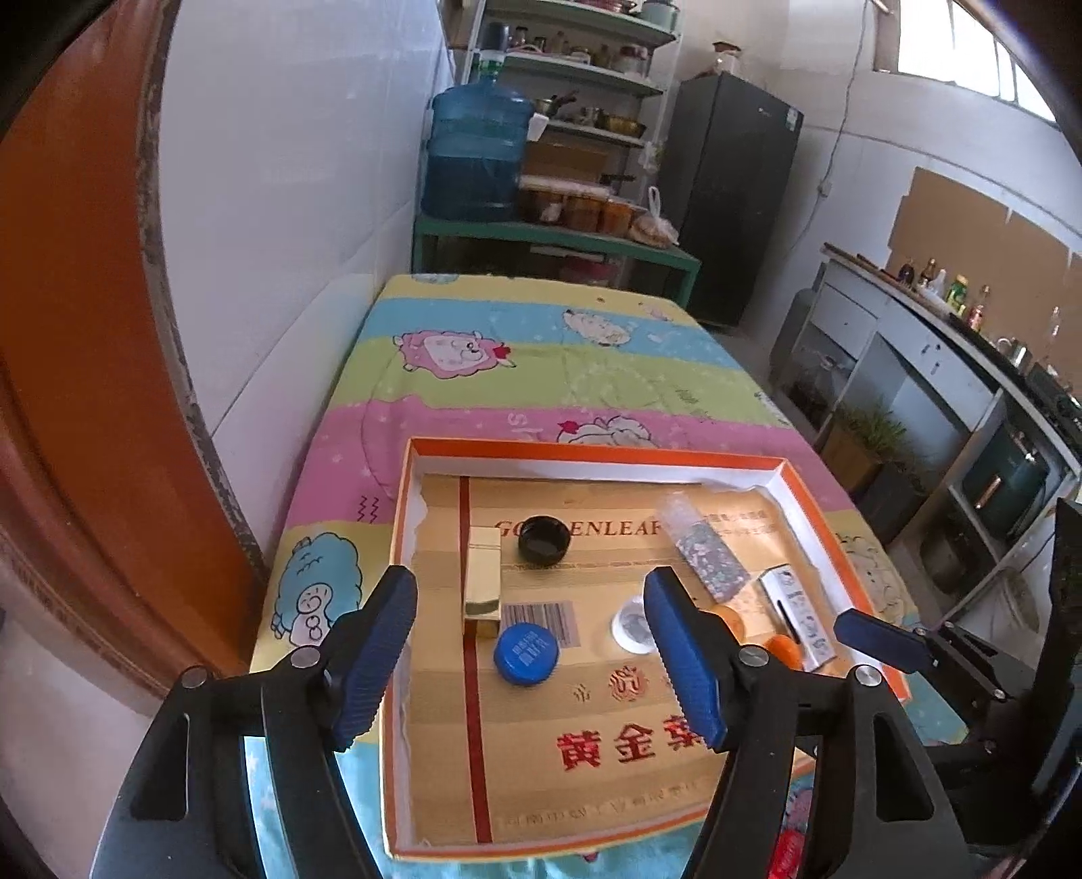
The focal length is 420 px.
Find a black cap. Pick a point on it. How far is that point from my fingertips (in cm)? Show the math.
Where the fingertips would meet: pixel (533, 571), depth ≈ 13.1 cm
Black cap: pixel (543, 539), depth ≈ 24.0 cm
Forward = object depth - fingertip depth = 24.0 - 13.1 = 10.9 cm
Right of the fingertips ≈ 0.6 cm
Down from the fingertips ≈ 1.0 cm
Straight-line distance = √(forward² + right² + down²) = √(10.9² + 0.6² + 1.0²) = 11.0 cm
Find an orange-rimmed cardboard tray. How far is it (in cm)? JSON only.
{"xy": [596, 450], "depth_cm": 28.0}
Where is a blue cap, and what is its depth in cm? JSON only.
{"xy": [526, 654], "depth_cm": 17.6}
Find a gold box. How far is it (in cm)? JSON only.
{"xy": [482, 582], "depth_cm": 20.0}
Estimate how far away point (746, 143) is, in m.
1.429
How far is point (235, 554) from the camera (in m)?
0.188
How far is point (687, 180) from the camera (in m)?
1.635
